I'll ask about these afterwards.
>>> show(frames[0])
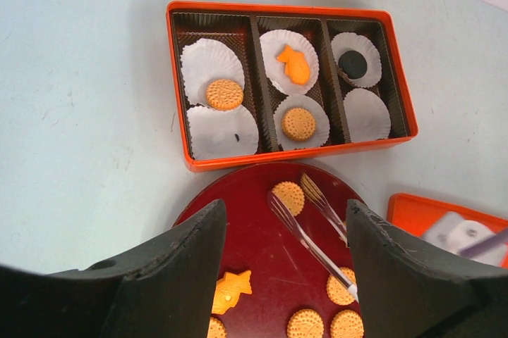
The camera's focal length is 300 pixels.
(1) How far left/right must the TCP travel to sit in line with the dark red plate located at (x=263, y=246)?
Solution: 31mm left.
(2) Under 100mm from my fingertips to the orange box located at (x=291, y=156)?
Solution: No.
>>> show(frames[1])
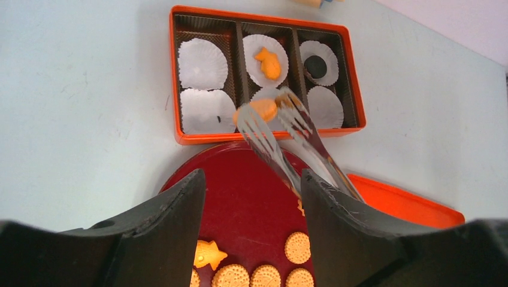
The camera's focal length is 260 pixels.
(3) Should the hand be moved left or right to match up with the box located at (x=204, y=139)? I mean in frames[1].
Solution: Left.
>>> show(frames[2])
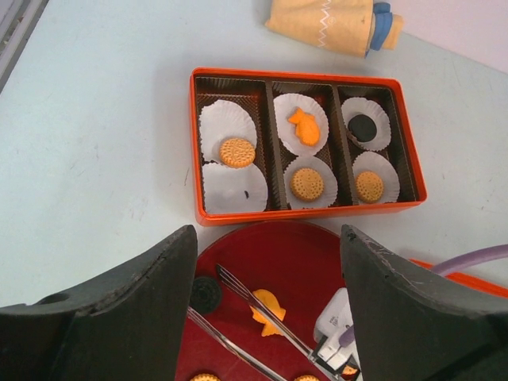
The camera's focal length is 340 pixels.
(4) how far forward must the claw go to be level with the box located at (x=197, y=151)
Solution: Approx. 220mm.
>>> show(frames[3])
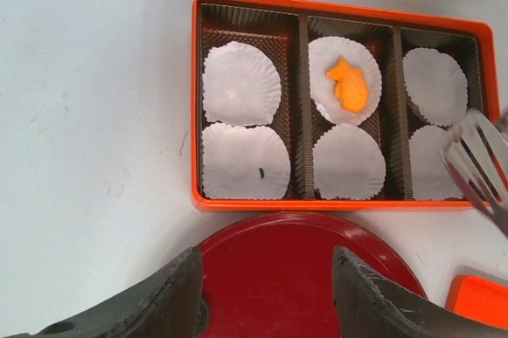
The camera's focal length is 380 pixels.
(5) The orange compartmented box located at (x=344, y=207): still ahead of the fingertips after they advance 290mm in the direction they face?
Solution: No.
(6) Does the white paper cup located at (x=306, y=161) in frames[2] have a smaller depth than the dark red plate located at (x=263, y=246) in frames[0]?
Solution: No.
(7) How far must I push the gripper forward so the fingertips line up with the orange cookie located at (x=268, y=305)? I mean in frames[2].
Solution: Approx. 78mm.
